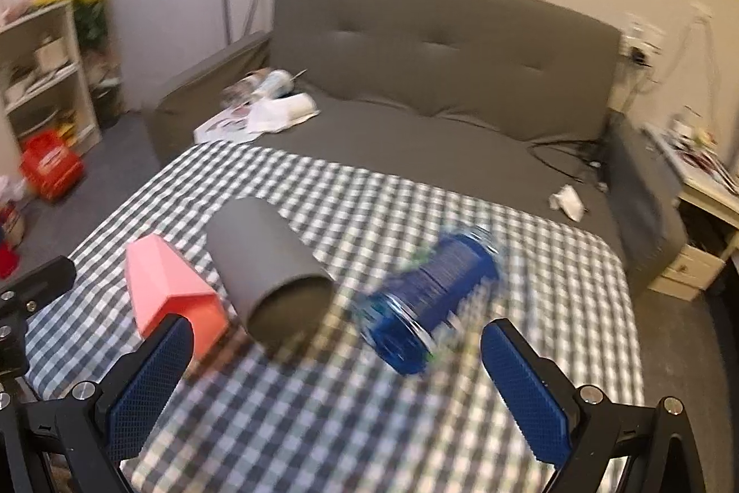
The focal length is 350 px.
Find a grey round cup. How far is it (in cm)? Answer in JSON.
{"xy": [271, 313], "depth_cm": 23.3}
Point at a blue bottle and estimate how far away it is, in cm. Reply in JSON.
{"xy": [415, 313], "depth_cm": 19.4}
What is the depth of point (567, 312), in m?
0.264
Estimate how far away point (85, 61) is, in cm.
138.9
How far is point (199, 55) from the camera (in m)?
1.371
